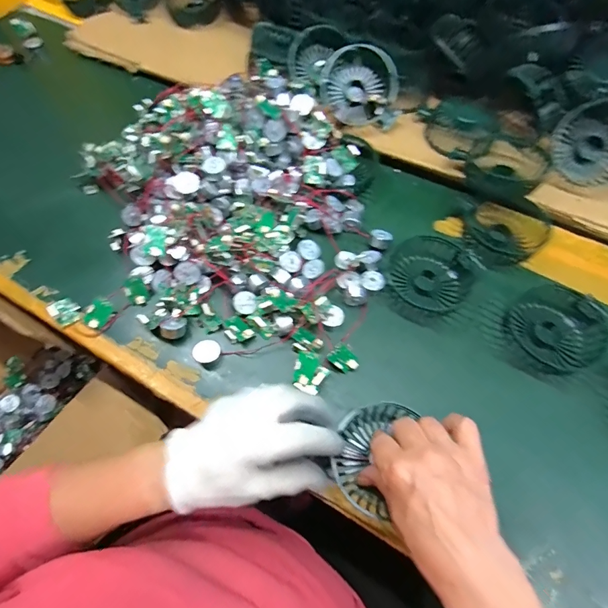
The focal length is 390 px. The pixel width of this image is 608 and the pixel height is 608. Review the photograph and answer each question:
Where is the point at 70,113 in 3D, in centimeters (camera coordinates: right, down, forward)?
(-38.4, -31.2, 63.8)

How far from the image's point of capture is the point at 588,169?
17.94 inches

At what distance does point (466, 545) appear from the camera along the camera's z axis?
23.0 centimetres

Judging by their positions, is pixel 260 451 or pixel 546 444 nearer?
pixel 260 451

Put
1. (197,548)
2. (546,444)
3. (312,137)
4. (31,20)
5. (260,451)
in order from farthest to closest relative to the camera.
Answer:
(31,20)
(312,137)
(546,444)
(197,548)
(260,451)

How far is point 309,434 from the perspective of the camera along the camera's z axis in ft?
0.924

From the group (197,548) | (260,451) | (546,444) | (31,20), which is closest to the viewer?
(260,451)

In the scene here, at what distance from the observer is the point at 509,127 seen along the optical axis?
504 mm

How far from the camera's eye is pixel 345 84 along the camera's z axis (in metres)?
0.501

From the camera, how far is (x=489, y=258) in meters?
0.424

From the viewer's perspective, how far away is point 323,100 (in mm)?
499

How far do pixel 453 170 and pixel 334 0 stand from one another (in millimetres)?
313

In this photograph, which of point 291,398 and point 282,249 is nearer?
point 291,398

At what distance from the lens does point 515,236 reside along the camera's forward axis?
1.423 feet

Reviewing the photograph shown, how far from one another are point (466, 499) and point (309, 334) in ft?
0.631

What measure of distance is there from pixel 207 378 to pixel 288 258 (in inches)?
5.92

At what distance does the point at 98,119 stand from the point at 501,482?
30.60 inches

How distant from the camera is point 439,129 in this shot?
0.498 m

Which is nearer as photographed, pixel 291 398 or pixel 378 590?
pixel 291 398

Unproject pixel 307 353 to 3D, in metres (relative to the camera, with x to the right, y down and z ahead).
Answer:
(0.003, 0.046, 0.363)

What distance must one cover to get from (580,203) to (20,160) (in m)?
0.796

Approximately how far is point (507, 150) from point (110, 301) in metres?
0.484

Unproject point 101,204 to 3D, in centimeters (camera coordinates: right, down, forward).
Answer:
(-24.7, -12.2, 47.4)
